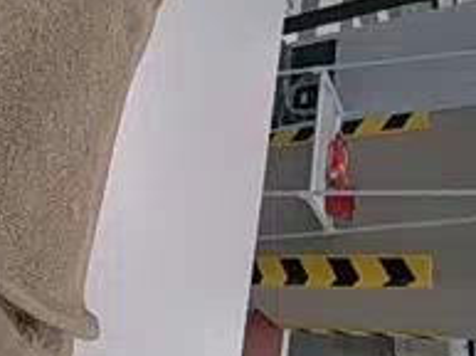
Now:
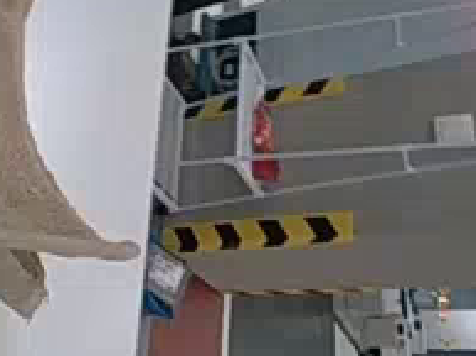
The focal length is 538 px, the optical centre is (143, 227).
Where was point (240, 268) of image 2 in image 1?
[305, 305]
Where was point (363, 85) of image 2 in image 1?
[450, 122]
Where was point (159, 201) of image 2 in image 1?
hidden
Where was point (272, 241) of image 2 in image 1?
[341, 280]
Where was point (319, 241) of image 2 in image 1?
[393, 284]
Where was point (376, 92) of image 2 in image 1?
[464, 130]
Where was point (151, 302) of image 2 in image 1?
hidden
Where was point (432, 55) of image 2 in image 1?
out of view
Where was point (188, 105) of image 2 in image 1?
hidden
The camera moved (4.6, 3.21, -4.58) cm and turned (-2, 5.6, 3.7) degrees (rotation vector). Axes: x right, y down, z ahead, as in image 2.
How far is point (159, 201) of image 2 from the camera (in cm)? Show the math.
In image 1: hidden, so can't triangulate
Depth ≈ 232.1 cm
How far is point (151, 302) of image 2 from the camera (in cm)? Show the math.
In image 1: hidden, so can't triangulate
Depth ≈ 212.6 cm
